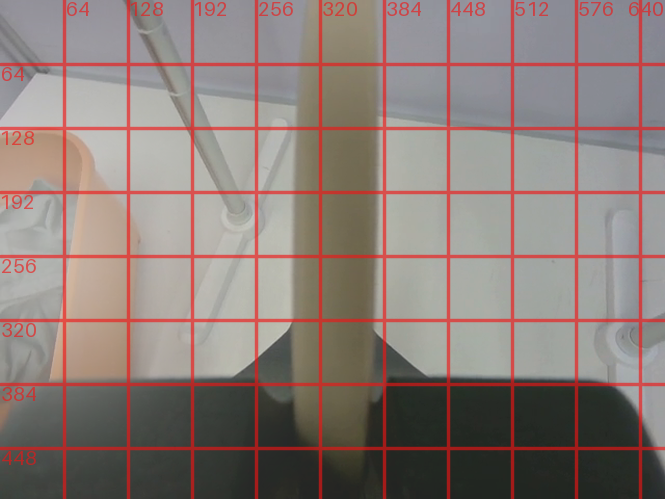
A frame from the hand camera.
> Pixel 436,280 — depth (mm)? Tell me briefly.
Looks like 539 millimetres.
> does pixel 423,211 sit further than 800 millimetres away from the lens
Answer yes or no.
no
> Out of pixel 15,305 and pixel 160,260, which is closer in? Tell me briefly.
Pixel 15,305 is closest.
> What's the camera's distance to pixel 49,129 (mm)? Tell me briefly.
I'd estimate 471 millimetres.
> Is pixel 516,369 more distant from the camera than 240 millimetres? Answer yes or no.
yes
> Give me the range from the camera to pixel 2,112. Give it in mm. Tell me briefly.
752 millimetres from the camera.
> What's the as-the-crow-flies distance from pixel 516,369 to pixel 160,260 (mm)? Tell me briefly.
Roughly 492 millimetres.
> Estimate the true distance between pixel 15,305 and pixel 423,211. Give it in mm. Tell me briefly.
It comes to 516 millimetres.
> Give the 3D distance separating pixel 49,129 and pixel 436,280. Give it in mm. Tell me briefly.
507 millimetres
